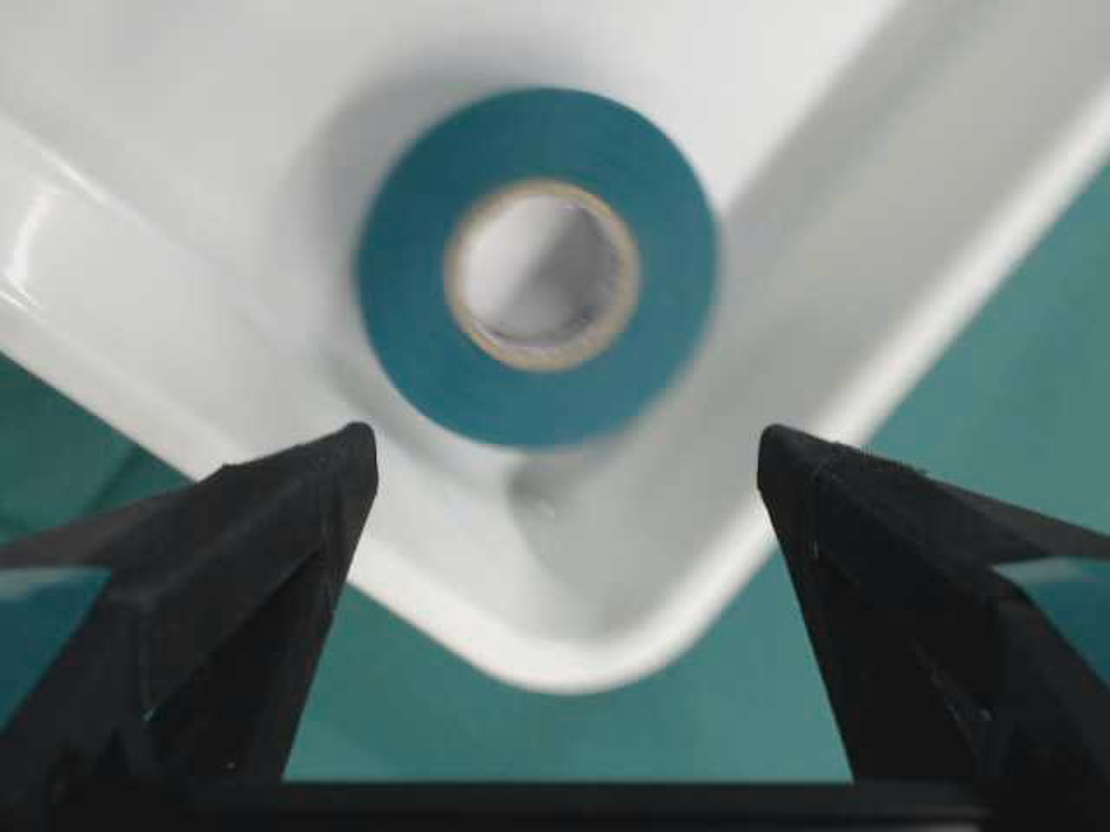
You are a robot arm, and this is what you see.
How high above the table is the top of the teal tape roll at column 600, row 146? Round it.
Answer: 2 centimeters
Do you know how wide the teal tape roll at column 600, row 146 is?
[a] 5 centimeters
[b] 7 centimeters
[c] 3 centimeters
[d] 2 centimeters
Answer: b
